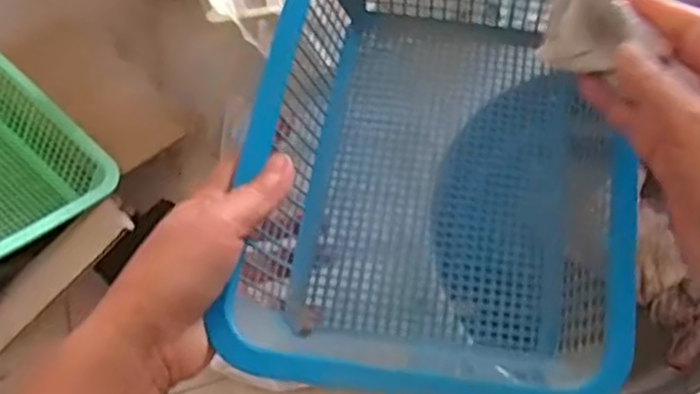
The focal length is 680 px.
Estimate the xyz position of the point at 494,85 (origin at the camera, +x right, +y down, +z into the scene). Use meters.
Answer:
(0.102, -0.079, 0.469)

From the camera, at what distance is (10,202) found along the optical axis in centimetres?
83.8

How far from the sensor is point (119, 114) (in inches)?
32.28

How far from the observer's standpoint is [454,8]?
1.553 feet

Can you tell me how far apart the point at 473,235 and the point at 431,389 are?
0.116m

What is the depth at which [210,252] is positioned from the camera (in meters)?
0.339

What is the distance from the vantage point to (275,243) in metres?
0.426

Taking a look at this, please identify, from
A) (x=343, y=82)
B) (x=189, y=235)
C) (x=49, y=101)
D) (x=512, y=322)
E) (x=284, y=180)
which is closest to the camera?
(x=189, y=235)

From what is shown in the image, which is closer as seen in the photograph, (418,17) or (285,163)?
(285,163)

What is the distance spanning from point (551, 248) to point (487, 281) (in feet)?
0.148

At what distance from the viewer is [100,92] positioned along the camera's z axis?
81.2 centimetres

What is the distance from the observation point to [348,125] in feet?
1.518

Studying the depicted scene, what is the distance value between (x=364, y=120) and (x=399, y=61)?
5.4 centimetres

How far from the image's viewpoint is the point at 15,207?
32.91 inches

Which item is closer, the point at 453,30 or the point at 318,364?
the point at 318,364

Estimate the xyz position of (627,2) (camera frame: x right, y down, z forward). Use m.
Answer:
(0.137, -0.096, 0.317)

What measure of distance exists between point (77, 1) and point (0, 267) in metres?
0.579

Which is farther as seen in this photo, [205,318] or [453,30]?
[453,30]

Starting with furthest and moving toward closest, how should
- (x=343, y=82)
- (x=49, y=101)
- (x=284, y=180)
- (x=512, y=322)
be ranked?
(x=49, y=101)
(x=343, y=82)
(x=512, y=322)
(x=284, y=180)

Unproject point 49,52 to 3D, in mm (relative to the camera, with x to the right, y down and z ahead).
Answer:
(-342, -169, 834)

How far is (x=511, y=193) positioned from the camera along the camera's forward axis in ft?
1.442

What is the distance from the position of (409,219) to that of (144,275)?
17.5 cm

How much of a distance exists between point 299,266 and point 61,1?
0.929m
